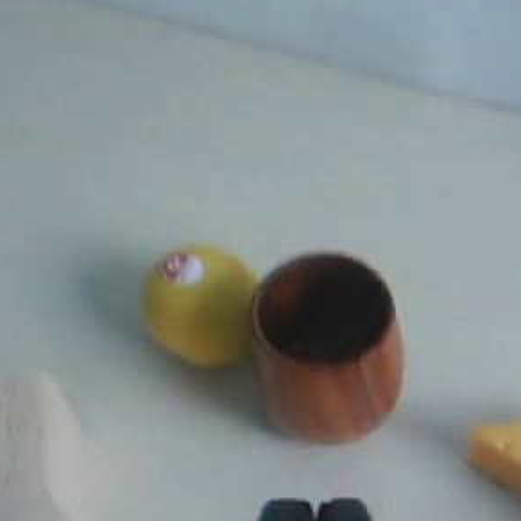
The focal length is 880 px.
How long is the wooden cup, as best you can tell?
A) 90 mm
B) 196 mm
A) 90 mm
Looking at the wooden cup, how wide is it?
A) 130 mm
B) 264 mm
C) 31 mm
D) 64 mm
D) 64 mm
